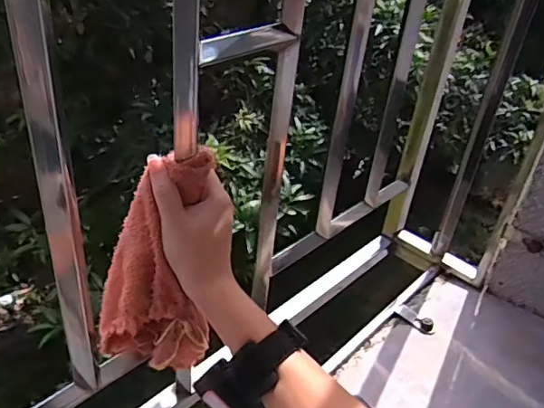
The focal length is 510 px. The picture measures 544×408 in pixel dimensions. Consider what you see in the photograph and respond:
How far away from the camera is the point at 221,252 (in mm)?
389

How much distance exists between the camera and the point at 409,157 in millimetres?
740

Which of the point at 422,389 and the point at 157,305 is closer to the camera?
the point at 157,305

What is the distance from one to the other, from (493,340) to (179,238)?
18.14 inches

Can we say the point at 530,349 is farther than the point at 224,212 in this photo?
Yes

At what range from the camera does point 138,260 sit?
0.401 meters

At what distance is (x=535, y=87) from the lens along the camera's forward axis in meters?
0.601

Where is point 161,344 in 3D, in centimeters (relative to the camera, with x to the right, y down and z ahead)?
(-9.4, 11.9, 42.6)

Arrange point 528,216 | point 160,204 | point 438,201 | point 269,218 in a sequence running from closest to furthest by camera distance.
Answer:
point 160,204 < point 269,218 < point 528,216 < point 438,201

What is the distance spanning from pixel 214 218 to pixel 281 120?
11.7 centimetres

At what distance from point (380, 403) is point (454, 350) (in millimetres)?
130

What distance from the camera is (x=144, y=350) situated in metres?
0.437

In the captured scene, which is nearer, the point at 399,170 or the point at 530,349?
the point at 530,349

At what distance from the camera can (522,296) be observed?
0.699 meters

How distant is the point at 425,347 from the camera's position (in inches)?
24.99

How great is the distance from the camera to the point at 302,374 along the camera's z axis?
0.365m

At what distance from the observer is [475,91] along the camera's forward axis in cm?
63.8

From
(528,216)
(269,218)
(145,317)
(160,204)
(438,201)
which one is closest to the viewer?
(160,204)

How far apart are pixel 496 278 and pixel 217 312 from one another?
482 millimetres

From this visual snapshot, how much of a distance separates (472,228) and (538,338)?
0.524 feet

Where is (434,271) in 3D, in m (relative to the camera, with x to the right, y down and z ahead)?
(0.233, 0.098, 0.751)

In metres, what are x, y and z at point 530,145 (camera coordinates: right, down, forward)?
(0.306, -0.070, 0.623)

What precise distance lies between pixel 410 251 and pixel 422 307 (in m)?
0.113
